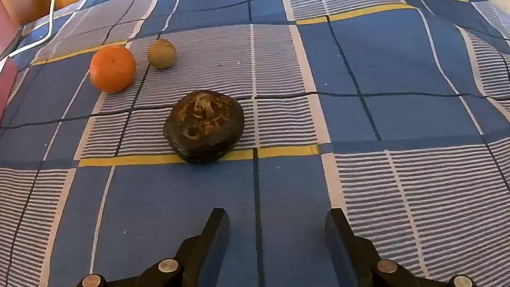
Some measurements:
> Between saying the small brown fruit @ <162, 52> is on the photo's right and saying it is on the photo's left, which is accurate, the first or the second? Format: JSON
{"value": "the second"}
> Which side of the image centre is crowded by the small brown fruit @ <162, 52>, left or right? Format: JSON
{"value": "left"}
